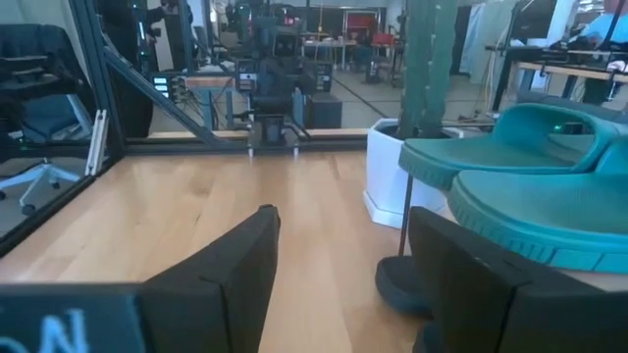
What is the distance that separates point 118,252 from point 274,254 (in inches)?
16.47

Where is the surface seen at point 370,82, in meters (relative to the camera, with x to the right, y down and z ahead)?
(0.770, -1.298, 4.437)

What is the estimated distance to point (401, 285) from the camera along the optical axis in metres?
0.33

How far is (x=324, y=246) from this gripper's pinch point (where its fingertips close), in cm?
34.6

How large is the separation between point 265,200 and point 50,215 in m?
0.34

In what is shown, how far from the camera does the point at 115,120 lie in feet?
2.25

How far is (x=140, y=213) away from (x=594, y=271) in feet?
1.83

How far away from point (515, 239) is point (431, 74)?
11.39 inches

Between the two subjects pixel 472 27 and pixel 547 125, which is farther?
pixel 472 27

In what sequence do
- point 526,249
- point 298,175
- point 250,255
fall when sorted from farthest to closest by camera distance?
point 298,175
point 526,249
point 250,255

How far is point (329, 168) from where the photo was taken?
0.71 m

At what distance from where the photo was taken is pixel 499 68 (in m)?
3.41

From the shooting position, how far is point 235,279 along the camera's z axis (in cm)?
6.3

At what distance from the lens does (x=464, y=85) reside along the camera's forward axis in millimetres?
3900

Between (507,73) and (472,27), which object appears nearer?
(507,73)

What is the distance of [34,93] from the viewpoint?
770 millimetres

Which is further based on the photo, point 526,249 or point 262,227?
point 526,249

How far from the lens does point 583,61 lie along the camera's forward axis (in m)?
2.79

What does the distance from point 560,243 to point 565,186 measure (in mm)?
70

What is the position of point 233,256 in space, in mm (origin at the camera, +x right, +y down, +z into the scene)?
(-18, 17, 69)

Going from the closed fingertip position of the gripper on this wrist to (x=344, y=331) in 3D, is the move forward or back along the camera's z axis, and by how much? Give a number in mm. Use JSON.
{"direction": "forward", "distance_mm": 208}

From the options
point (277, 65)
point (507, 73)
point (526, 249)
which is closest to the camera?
point (526, 249)

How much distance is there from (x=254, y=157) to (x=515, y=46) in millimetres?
3522

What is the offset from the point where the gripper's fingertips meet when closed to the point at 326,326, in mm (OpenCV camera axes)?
(1, 133, 213)

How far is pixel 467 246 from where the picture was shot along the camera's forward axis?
7.7 cm

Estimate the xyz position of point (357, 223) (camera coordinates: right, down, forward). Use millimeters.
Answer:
(67, 73, 501)

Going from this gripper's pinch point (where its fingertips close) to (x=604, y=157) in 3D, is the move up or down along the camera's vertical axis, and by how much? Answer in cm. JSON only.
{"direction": "up", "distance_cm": 3.3}
